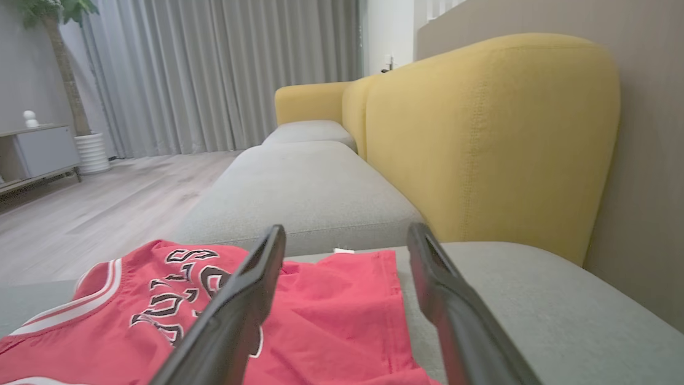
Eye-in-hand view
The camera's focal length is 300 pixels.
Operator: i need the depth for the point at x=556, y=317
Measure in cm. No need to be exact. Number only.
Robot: 29
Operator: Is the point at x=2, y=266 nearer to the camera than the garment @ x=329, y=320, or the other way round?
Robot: garment @ x=329, y=320
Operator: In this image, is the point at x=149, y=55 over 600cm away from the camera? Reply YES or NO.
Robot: NO
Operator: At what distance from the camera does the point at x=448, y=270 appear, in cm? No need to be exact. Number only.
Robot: 8
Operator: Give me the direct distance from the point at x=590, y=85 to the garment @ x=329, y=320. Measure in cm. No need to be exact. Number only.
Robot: 57
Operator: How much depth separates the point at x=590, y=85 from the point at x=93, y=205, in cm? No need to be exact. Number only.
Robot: 140
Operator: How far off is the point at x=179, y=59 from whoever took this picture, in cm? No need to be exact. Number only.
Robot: 328
